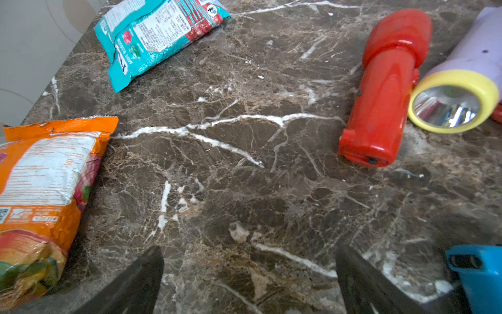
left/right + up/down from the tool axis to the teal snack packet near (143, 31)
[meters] 0.127 m to the left / 0.119 m up
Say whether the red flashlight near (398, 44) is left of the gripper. no
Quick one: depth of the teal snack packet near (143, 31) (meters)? 0.213 m
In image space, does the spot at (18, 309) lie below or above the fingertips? below
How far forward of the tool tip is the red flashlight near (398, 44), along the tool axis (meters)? 0.100 m
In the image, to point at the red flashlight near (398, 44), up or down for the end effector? up
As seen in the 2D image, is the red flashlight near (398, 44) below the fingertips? no
